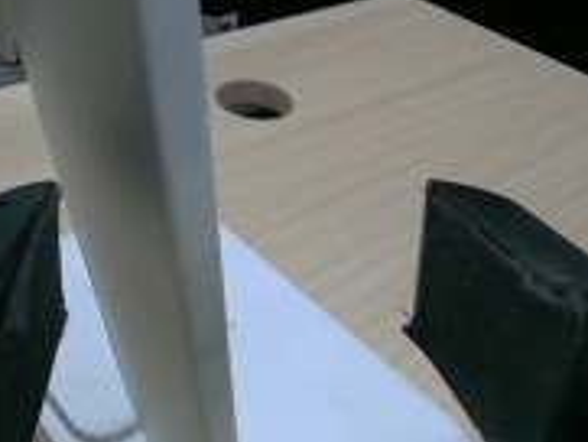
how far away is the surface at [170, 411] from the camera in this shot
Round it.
~17 centimetres.
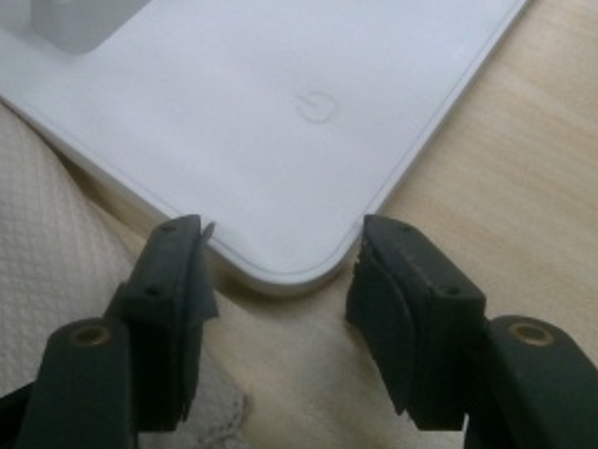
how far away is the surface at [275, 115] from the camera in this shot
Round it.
~12 centimetres.
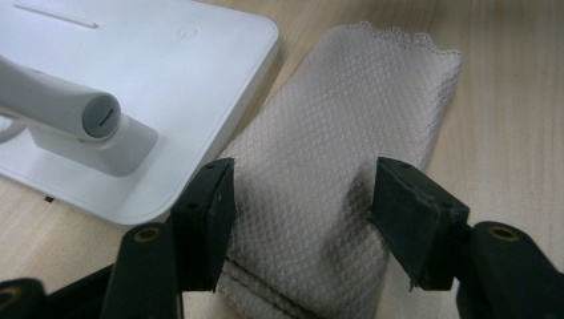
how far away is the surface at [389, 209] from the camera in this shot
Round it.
~8 centimetres.
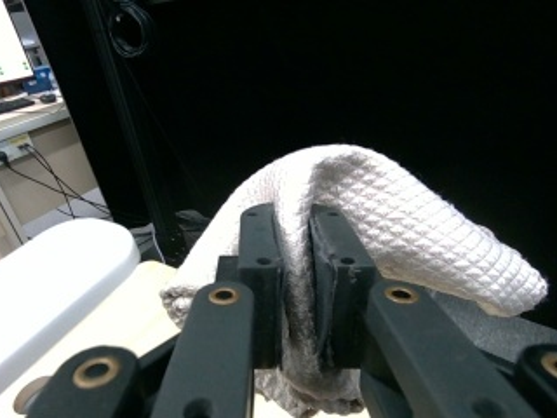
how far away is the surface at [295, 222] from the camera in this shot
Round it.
~10 centimetres.
